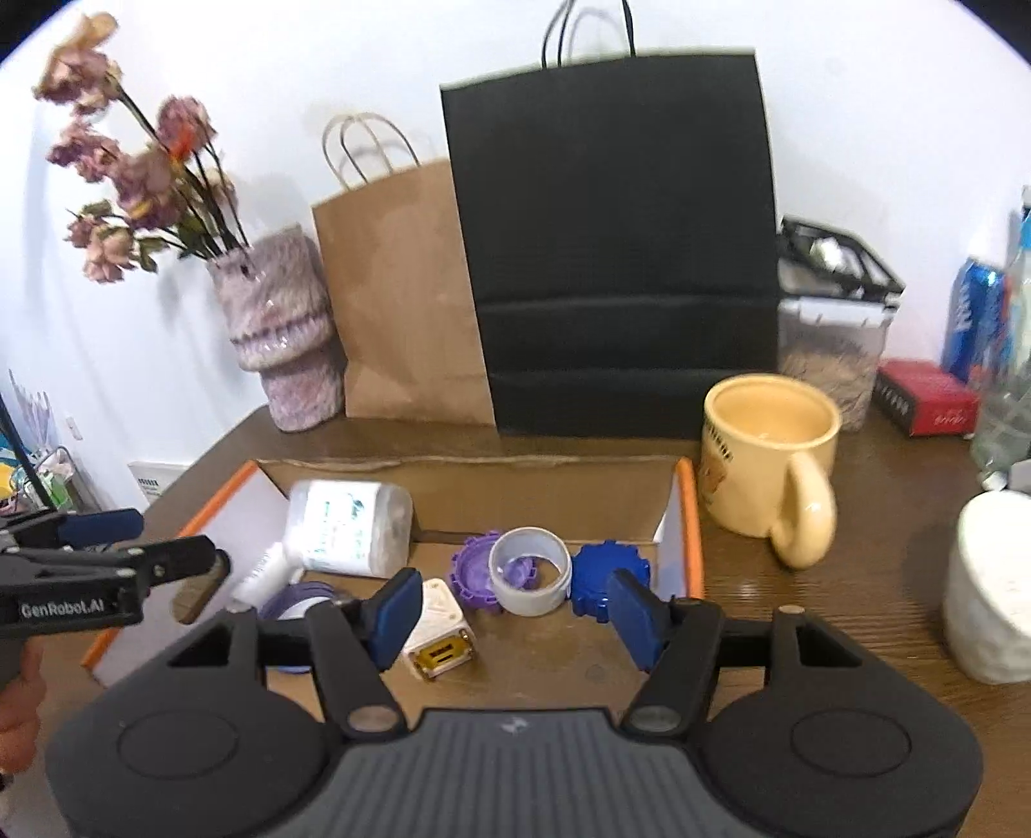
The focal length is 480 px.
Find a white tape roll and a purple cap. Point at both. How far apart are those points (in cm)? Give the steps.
White tape roll: at (535, 542), depth ≈ 27.3 cm
Purple cap: at (470, 577), depth ≈ 28.6 cm
Offset in the image plane ≈ 4.6 cm
Depth offset = 28.6 - 27.3 = 1.3 cm
Straight-line distance = √(offset in the image plane² + depth offset²) = √(4.6² + 1.3²) = 4.8 cm
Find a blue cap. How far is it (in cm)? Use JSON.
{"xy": [596, 563], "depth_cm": 28.3}
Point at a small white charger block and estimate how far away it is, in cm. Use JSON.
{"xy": [442, 641], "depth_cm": 24.2}
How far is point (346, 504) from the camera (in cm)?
30.8
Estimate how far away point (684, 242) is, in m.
0.32
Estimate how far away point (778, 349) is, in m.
0.34
